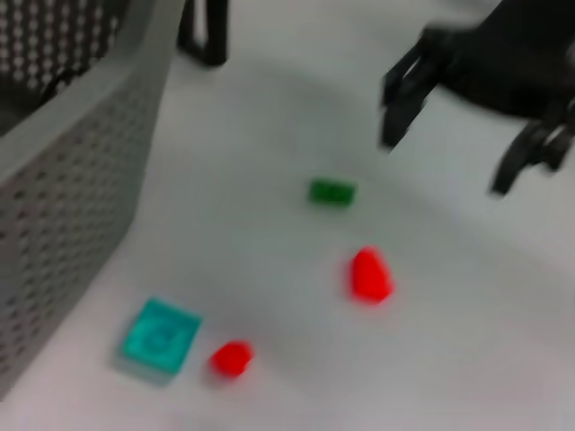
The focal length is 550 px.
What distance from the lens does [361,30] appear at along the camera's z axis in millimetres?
586

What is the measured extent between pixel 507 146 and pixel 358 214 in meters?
0.21

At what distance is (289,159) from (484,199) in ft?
0.56

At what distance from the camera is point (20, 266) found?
0.19m

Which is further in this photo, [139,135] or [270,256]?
[270,256]

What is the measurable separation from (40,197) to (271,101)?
0.30 metres

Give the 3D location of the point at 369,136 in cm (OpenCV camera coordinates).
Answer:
(7.5, -7.1, 46.9)

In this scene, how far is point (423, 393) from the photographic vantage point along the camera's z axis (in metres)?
0.32

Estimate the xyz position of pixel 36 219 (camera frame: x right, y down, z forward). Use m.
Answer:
(-0.084, 0.000, 0.190)

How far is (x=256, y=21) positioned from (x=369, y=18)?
0.15 meters

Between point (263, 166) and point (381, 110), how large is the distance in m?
0.15

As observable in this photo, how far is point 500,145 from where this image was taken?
0.52 metres

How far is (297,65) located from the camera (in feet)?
1.66

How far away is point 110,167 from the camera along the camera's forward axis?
23.5 centimetres

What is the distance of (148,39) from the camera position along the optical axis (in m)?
0.19

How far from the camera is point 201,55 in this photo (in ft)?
1.41

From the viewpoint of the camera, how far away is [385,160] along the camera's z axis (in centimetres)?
45.5

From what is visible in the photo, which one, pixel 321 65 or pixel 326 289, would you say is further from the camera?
pixel 321 65

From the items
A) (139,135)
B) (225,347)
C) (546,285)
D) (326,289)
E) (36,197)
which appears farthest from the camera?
(546,285)

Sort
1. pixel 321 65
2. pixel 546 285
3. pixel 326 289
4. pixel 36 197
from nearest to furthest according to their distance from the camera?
pixel 36 197 < pixel 326 289 < pixel 546 285 < pixel 321 65

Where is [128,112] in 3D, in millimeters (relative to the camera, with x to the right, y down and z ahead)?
(-63, -44, 224)

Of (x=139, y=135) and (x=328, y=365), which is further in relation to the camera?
(x=328, y=365)

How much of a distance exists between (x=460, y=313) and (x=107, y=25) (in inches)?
11.06
